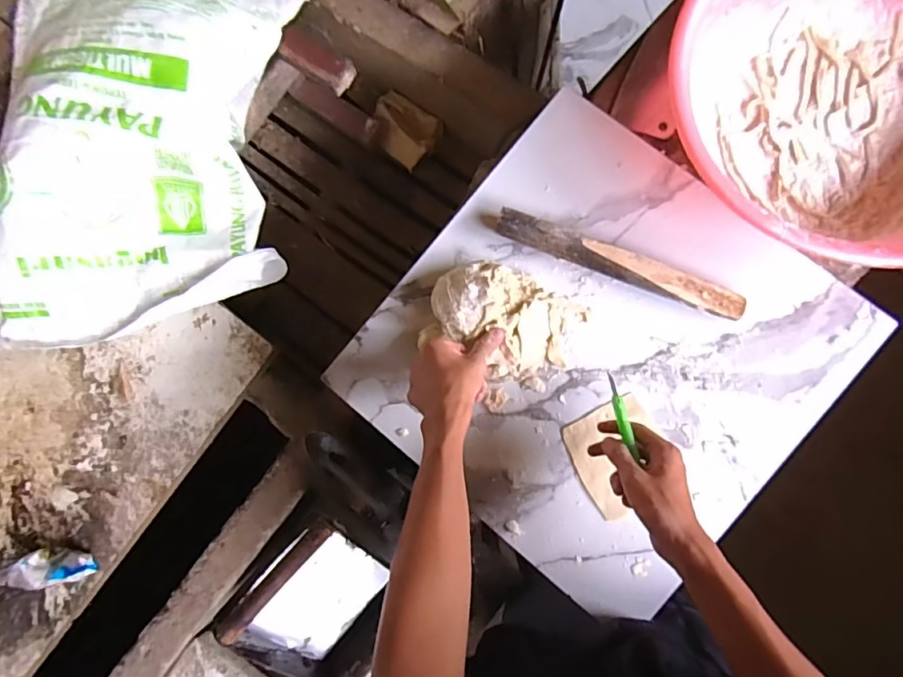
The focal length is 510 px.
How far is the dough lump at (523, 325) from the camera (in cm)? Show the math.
Opposite edges: (431, 290), (566, 363)
True span ≈ 18.1 cm
Span in the image = √((566 - 431)² + (363 - 290)²) = 153 px
Distance from the camera = focal length × true span / span in the image = 510 × 18.1 / 153 = 60.3 cm
